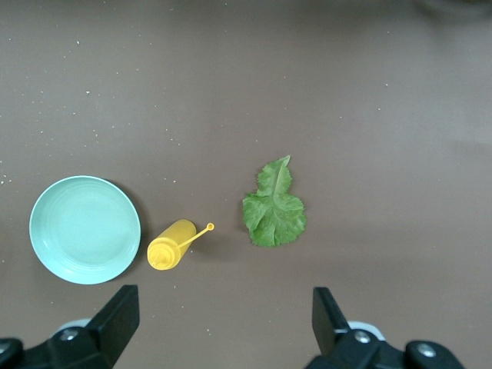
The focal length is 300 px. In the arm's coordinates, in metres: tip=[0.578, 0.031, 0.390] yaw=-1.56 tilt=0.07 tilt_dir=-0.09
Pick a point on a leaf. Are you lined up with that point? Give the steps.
Leaf: pixel (274, 217)
Where the gripper would land: (239, 207)
Offset right in the picture ≈ 0.062 m
Offset up in the picture ≈ -0.016 m
Picture right, in the arm's axes = (cos(yaw), sin(yaw)) = (cos(-1.56), sin(-1.56)) = (0.011, -1.000)
Picture up, in the arm's axes = (-sin(yaw), cos(yaw)) = (1.000, 0.011)
Move = offset right × picture right + offset up × picture up = 0.062 × (0.011, -1.000) + (-0.016) × (1.000, 0.011) = (-0.015, -0.062) m
New position = tip + move = (0.578, 0.031) + (-0.015, -0.062) = (0.563, -0.031) m
Length of the move = √((-0.015)² + (-0.062)²) = 0.064 m
Lined up (within 0.02 m)? 0.064 ≥ 0.02, so no
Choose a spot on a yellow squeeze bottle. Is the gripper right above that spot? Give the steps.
Yellow squeeze bottle: pixel (166, 250)
Where the gripper would land: (239, 207)
Offset right in the picture ≈ -0.097 m
Offset up in the picture ≈ -0.037 m
Picture right, in the arm's axes = (cos(yaw), sin(yaw)) = (cos(-1.56), sin(-1.56)) = (0.011, -1.000)
Picture up, in the arm's axes = (-sin(yaw), cos(yaw)) = (1.000, 0.011)
Move = offset right × picture right + offset up × picture up = -0.097 × (0.011, -1.000) + (-0.037) × (1.000, 0.011) = (-0.038, 0.097) m
New position = tip + move = (0.578, 0.031) + (-0.038, 0.097) = (0.540, 0.128) m
Length of the move = √((-0.038)² + 0.097²) = 0.104 m
Lined up (within 0.02 m)? 0.104 ≥ 0.02, so no
